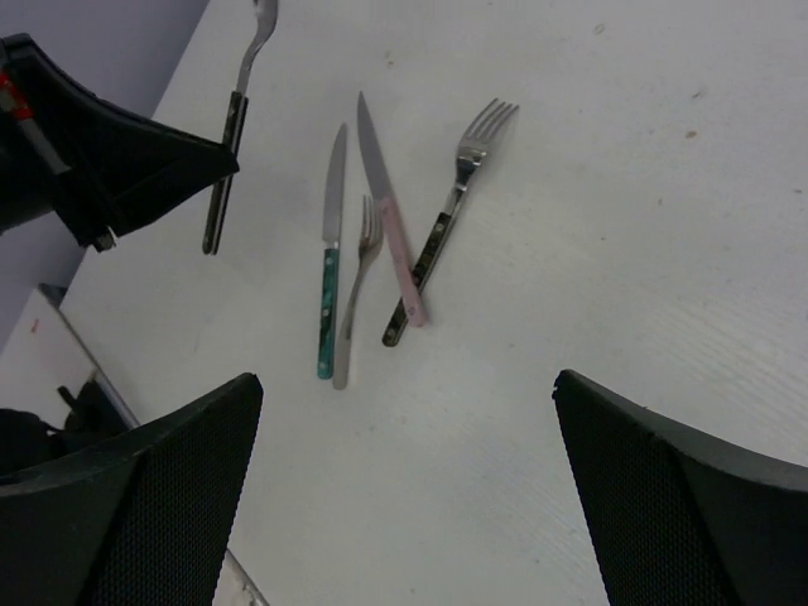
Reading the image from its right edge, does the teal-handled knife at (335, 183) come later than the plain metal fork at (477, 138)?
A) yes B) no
A)
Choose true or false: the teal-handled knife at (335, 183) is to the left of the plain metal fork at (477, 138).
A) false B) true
B)
